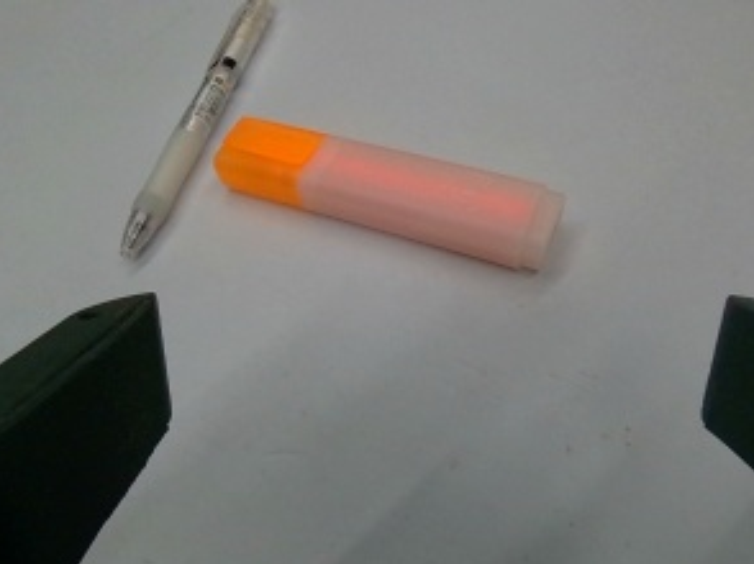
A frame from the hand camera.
(1) Pick the nearer of the highlighter at <475, 211> and the pen at <155, 201>.
[A] the pen
[B] the highlighter
Solution: [B]
(2) I'd like to know the width of the highlighter at <475, 211>.
[A] 5.5 cm
[B] 1.2 cm
[C] 12.0 cm
[D] 2.5 cm
Solution: [D]
(3) How far back from the lens is the orange cap at <268, 149>?
[A] 18.4 cm
[B] 4.2 cm
[C] 8.8 cm
Solution: [A]
